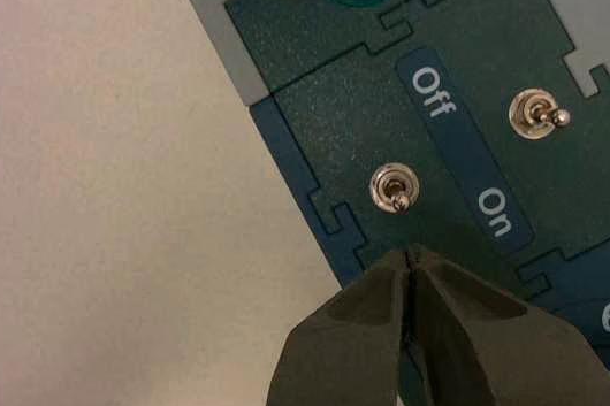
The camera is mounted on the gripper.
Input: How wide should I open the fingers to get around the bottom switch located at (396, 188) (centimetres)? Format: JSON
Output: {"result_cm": 1.7}
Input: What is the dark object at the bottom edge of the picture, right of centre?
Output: the gripper's jaws
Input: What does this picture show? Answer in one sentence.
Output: Dark gripper jaws are over a green and blue panel with two metal toggle switches and an Off/On label, beside a pale beige surface.
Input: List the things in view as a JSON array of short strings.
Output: ["metal toggle switch", "metal toggle switch", "dark green and blue panel", "Off/On label", "gripper jaws", "pale beige surface"]
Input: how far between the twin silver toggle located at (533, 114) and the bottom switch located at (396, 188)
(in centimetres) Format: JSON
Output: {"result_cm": 5.2}
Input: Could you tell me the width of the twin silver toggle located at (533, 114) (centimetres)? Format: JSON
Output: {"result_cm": 1.6}
